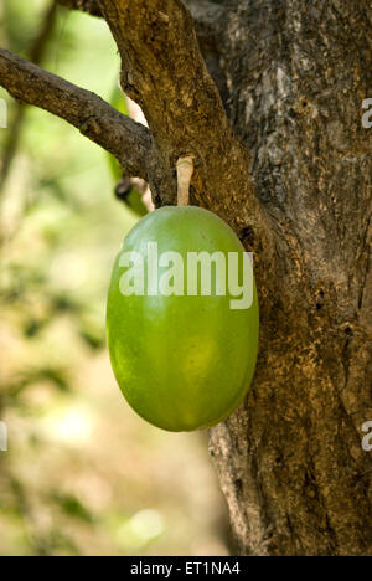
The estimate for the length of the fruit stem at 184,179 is 41 millimetres.
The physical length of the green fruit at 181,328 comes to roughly 175 millimetres.
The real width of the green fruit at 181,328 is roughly 117 millimetres.
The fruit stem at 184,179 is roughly 10 millimetres across.
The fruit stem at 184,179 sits 937 millimetres from the camera.
